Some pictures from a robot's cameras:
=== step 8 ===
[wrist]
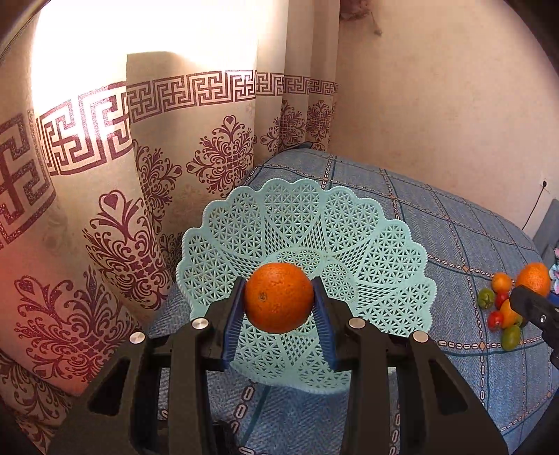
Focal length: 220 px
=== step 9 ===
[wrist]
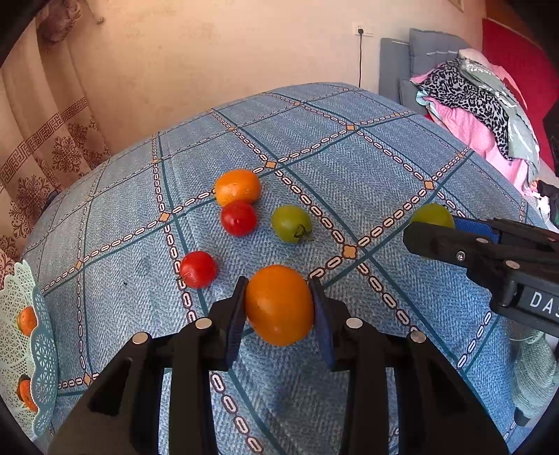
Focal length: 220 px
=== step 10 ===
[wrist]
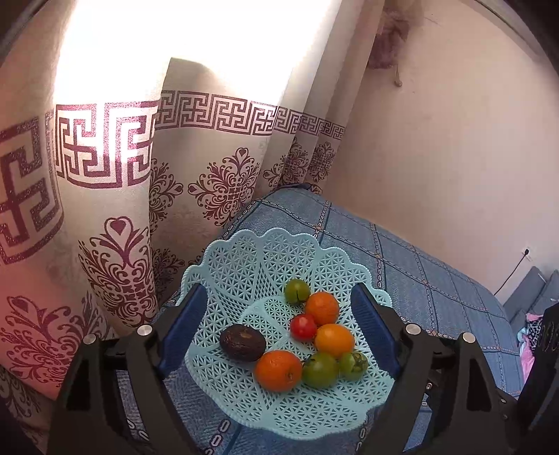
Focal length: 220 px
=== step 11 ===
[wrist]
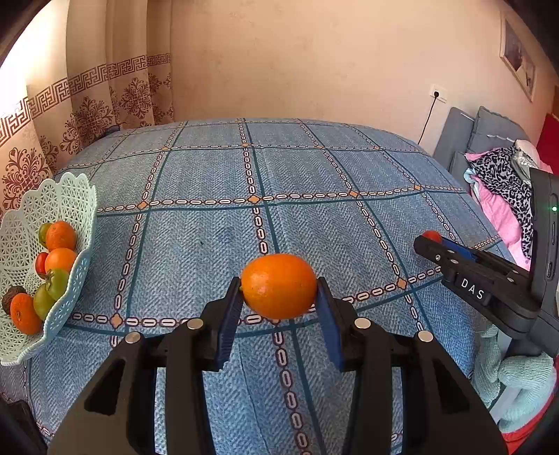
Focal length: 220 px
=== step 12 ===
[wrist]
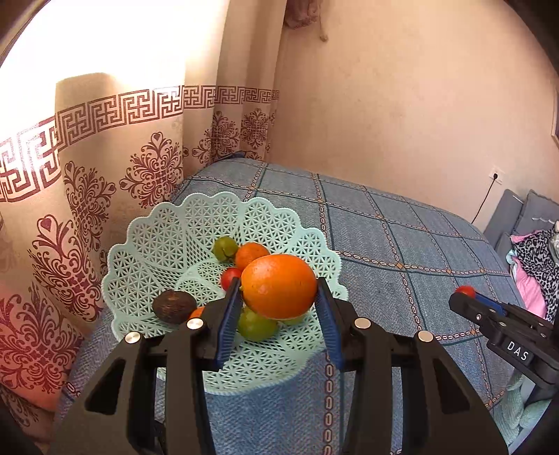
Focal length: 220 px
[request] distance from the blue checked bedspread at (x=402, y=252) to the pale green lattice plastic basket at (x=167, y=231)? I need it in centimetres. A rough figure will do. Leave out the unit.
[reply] 35
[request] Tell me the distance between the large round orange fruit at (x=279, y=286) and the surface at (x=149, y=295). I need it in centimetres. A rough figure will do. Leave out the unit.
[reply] 15
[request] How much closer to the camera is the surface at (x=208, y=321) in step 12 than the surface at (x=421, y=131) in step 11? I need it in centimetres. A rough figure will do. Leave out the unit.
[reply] 99
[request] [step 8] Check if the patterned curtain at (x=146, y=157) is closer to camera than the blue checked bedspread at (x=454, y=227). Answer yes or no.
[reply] yes
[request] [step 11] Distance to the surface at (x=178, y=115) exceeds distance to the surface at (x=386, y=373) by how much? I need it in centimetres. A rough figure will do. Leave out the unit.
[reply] 83
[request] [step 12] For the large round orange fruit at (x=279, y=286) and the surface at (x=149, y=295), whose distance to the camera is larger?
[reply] surface at (x=149, y=295)
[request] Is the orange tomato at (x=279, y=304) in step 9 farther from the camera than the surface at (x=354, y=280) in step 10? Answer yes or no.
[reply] no
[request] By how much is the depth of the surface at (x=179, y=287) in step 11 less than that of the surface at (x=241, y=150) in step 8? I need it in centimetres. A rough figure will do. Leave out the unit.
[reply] 17
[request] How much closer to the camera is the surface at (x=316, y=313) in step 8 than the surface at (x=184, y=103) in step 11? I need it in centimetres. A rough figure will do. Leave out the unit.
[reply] 75
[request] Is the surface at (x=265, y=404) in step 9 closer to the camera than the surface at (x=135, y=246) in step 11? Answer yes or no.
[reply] yes
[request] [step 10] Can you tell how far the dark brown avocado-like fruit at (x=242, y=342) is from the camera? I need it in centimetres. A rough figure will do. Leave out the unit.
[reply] 16
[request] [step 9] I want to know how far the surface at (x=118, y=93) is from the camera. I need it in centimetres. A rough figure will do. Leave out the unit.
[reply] 61
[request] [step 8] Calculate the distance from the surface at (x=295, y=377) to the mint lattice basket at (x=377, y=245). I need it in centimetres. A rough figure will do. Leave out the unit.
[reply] 16
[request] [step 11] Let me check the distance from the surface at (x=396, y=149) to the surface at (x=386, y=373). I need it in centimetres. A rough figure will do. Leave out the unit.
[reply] 45
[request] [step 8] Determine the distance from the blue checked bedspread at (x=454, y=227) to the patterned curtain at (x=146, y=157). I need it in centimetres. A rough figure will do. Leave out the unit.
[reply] 51
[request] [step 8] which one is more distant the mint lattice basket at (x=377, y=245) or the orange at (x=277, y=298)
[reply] mint lattice basket
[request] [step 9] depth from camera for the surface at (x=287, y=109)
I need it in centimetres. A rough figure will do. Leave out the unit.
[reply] 32
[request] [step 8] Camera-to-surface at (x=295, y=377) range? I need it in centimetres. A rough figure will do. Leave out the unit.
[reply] 11
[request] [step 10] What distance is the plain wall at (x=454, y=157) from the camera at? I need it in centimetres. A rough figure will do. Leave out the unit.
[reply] 77
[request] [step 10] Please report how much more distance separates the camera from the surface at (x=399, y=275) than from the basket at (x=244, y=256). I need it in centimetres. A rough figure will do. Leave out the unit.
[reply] 11
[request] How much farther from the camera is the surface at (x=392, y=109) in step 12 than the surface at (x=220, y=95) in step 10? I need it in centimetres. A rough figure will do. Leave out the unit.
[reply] 62
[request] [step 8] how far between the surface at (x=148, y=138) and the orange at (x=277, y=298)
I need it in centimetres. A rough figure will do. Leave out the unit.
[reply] 26
